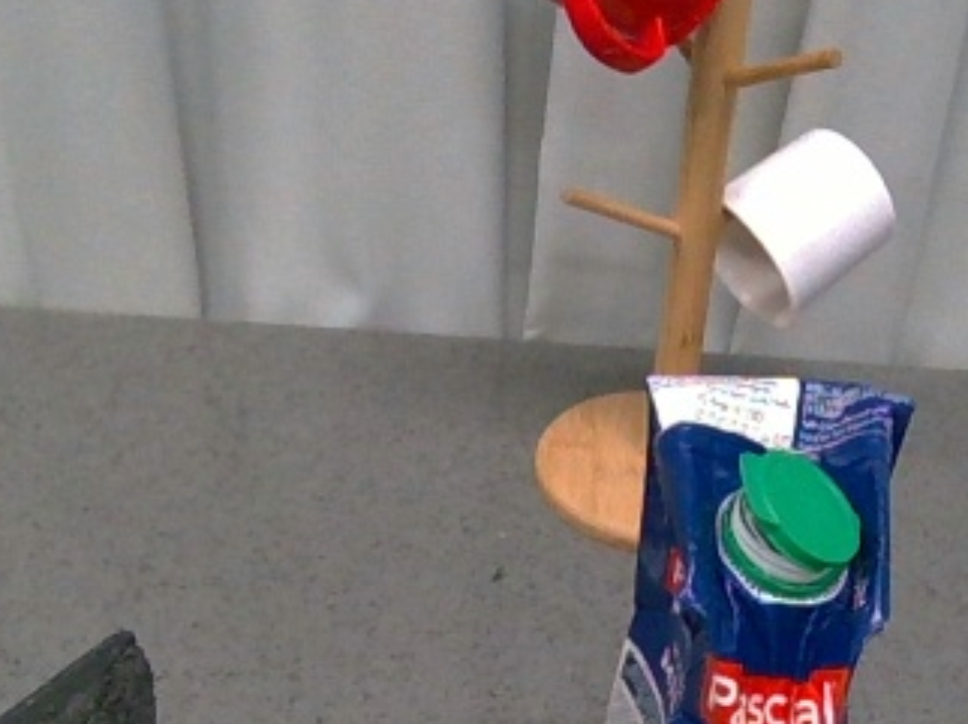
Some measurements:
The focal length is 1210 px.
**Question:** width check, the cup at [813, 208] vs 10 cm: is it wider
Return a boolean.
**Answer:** False

